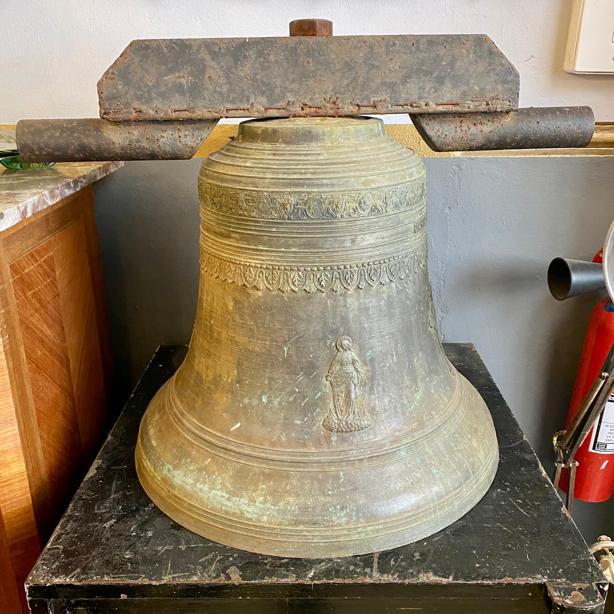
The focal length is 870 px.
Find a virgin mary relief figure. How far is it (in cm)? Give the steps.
Location: (345, 390)
Endpoints: (344, 336), (345, 432)
Size in the image = √((345 − 344)² + (432 − 336)²) = 96 px
Actual size ≈ 13.1 cm
Distance = focal length × actual size ÷ size in the image = 870 × 13.1 ÷ 96 = 118.7 cm
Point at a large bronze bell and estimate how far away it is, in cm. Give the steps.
Location: (314, 357)
Endpoints: (310, 120), (320, 556)
Size in the image = √((320 − 310)² + (556 − 120)²) = 436 px
Actual size ≈ 59.7 cm
Distance = focal length × actual size ÷ size in the image = 870 × 59.7 ÷ 436 = 119.1 cm
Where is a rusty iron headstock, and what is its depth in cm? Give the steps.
Location: (304, 84)
Endpoints: (21, 123), (588, 110)
Size in the image = √((588 − 21)² + (123 − 110)²) = 567 px
Actual size ≈ 72.5 cm
Distance = focal length × actual size ÷ size in the image = 870 × 72.5 ÷ 567 = 111.2 cm
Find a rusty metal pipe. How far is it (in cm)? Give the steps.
Location: (110, 141)
Endpoints: (18, 141), (206, 137)
Size in the image = √((206 − 18)² + (141 − 137)²) = 188 px
Actual size ≈ 24.6 cm
Distance = focal length × actual size ÷ size in the image = 870 × 24.6 ÷ 188 = 113.8 cm
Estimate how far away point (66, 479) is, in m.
1.461
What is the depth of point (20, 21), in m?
1.579
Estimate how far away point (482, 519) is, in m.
1.234
